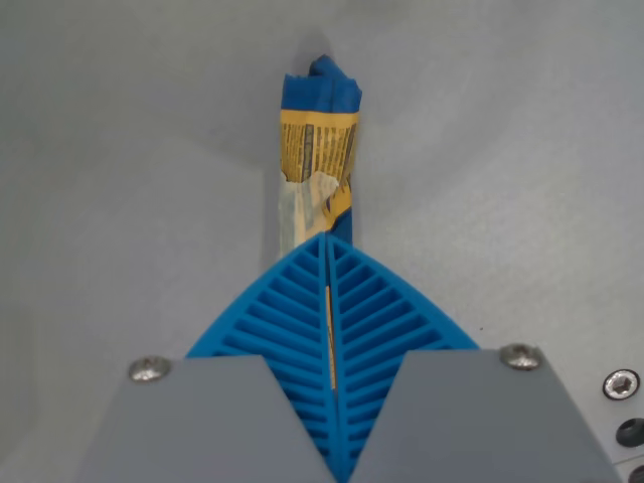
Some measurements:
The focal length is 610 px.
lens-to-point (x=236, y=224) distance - 10 in
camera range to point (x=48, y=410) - 12 in
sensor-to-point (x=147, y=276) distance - 11 in
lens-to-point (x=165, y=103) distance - 10 in
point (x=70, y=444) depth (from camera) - 12 in
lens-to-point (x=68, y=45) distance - 9 in
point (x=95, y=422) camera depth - 12 in
